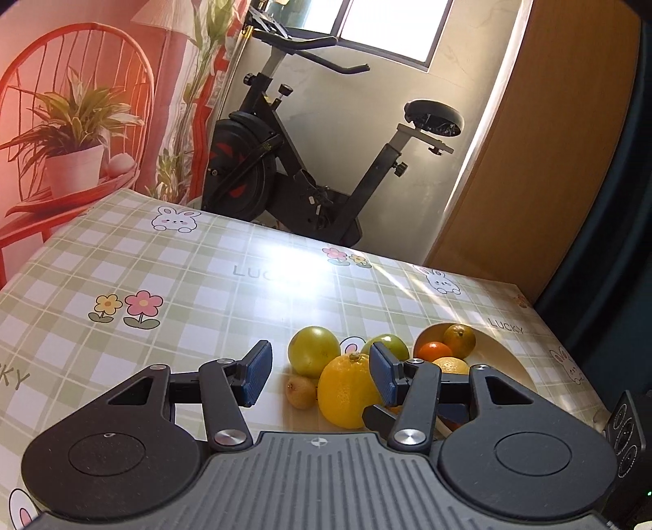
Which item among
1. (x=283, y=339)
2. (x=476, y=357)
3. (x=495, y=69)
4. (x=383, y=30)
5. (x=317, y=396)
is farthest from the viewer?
(x=383, y=30)

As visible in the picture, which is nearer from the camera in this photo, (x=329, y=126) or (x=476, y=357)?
(x=476, y=357)

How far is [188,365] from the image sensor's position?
23.4 cm

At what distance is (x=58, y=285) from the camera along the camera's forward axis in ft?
0.78

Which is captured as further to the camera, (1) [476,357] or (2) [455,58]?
(2) [455,58]

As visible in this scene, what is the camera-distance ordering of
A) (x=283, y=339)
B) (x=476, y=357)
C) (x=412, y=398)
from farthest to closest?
(x=476, y=357) → (x=283, y=339) → (x=412, y=398)

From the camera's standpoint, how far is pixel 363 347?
0.32 meters

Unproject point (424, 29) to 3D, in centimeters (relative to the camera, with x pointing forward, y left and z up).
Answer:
(99.4, -48.2, 113.0)

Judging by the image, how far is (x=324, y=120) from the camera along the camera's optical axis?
1230 millimetres

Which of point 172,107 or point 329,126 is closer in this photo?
point 172,107

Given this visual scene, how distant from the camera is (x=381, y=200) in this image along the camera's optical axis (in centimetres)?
138.6

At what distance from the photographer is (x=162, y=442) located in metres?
0.05

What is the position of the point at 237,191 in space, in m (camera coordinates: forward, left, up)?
(1.181, 0.332, 0.341)

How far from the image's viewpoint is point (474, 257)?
660 mm

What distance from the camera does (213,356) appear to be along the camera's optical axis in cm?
25.1

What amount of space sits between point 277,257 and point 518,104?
0.59 meters

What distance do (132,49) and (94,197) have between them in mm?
309

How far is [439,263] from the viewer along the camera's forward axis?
0.70 m

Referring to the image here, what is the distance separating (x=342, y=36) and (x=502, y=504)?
1.62 m

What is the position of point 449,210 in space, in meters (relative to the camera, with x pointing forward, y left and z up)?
(0.695, -0.321, 0.159)

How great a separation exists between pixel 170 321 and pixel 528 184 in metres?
0.70

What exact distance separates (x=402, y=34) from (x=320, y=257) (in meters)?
1.30

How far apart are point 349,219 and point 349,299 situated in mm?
732
